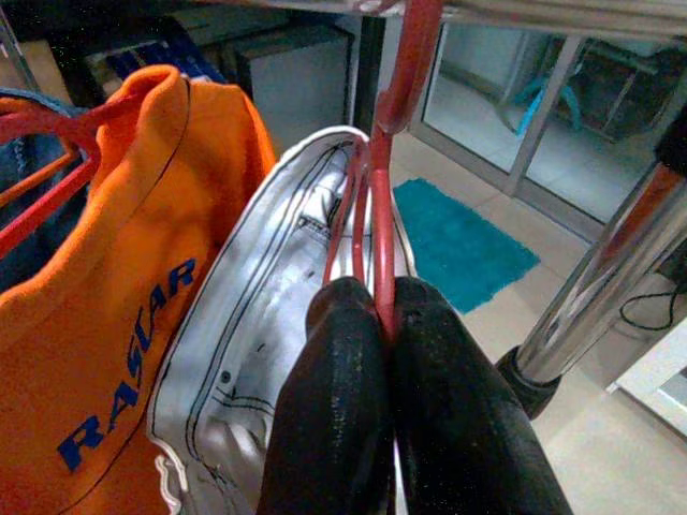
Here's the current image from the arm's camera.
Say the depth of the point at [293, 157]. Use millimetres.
approximately 179 mm

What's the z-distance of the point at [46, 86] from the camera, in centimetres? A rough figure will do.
approximately 86 cm

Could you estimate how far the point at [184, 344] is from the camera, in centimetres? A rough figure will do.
approximately 19 cm

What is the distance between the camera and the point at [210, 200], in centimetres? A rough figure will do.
approximately 24 cm

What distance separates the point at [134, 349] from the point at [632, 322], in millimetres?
approximately 1240 mm

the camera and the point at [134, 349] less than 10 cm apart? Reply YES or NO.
NO

